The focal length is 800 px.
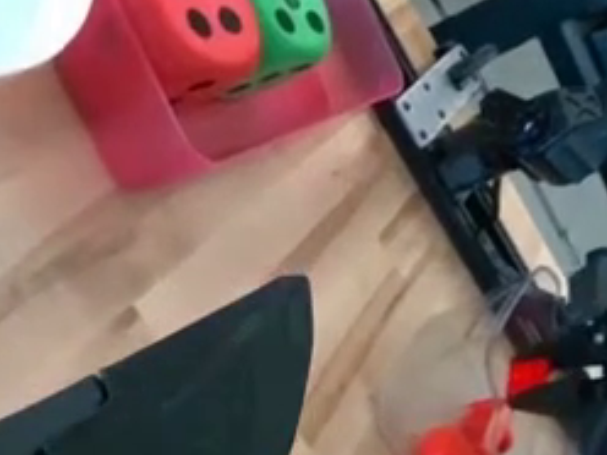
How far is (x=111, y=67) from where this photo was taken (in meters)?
0.446

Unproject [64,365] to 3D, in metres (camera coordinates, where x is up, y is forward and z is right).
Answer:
(-0.066, 0.429, -0.111)

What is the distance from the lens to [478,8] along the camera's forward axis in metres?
1.128

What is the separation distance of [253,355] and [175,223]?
1.384 feet

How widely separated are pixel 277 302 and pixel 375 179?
0.587 metres

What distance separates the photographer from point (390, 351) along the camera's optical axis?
0.622 m

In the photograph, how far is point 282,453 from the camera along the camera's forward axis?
10.2 centimetres

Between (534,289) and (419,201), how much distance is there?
14.5 cm

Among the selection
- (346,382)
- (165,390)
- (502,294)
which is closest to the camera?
(165,390)

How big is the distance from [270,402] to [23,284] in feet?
1.161

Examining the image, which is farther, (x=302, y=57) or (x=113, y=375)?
(x=302, y=57)

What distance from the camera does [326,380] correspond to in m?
0.558

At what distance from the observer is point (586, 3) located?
1.020 metres

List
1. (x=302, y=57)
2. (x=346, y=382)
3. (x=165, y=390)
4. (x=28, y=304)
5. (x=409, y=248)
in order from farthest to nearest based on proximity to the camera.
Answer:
1. (x=409, y=248)
2. (x=346, y=382)
3. (x=302, y=57)
4. (x=28, y=304)
5. (x=165, y=390)

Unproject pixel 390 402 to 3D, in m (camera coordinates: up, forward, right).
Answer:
(-0.130, 0.603, 0.067)

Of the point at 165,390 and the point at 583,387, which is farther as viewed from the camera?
the point at 583,387

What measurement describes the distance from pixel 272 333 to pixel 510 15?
3.579 ft

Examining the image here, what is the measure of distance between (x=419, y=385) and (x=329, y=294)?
0.376 feet

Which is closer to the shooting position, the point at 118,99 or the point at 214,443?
the point at 214,443

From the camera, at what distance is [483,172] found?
701mm

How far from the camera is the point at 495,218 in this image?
0.770 m

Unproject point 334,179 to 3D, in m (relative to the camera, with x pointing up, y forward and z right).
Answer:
(0.038, 0.636, 0.026)

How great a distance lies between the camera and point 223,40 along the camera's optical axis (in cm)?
46.0
